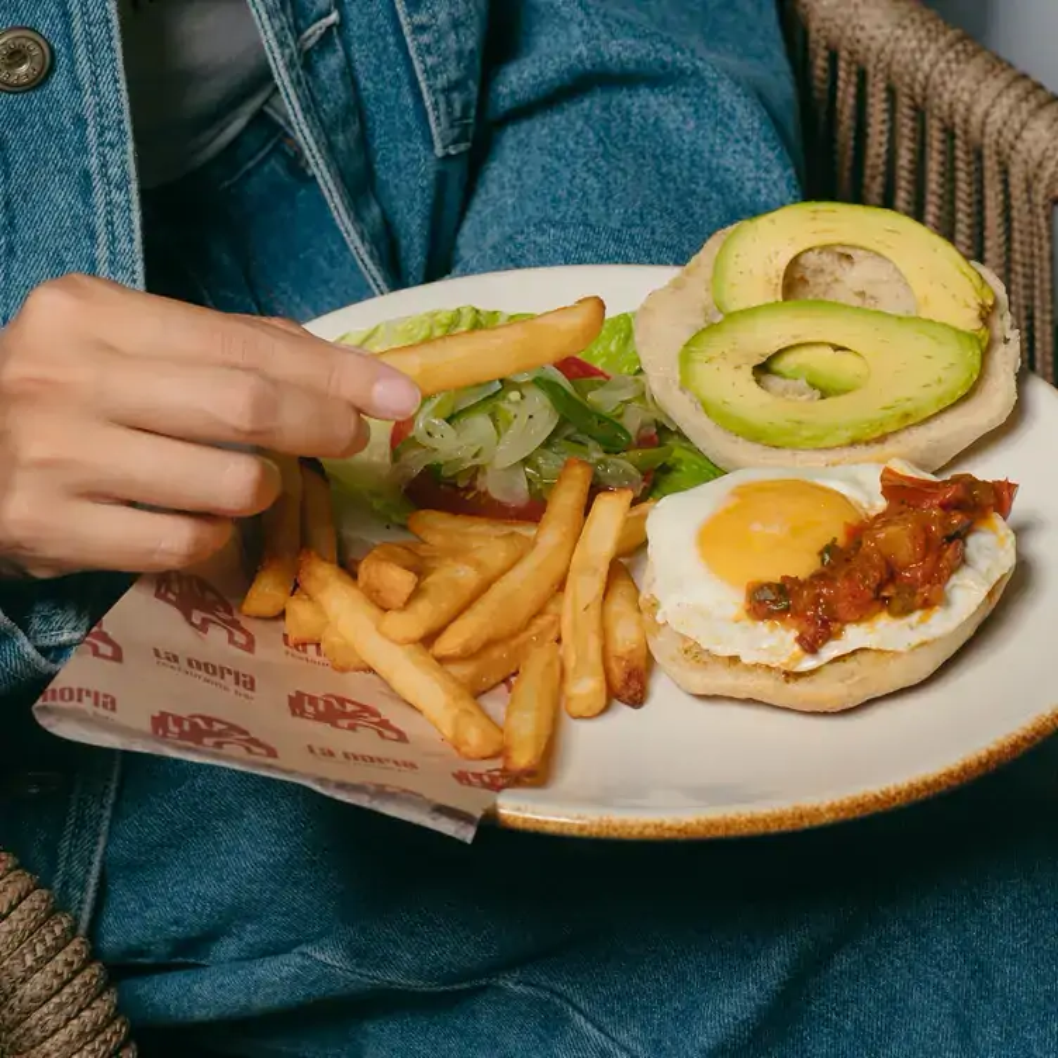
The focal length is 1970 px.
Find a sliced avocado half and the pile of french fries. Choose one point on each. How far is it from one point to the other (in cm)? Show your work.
Sliced avocado half: at (846, 417), depth ≈ 56.7 cm
Pile of french fries: at (470, 611), depth ≈ 52.4 cm
Difference in the image plane ≈ 12.0 cm
Depth difference = 56.7 − 52.4 = 4.3 cm
Total distance = √(difference in the image plane² + depth difference²) = √(12.0² + 4.3²) = 12.7 cm
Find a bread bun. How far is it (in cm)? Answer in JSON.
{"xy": [825, 284], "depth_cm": 61.3}
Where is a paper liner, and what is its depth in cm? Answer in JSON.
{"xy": [258, 704], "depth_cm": 50.9}
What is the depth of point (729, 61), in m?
0.735
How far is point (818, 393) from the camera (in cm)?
59.1
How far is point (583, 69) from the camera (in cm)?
72.7
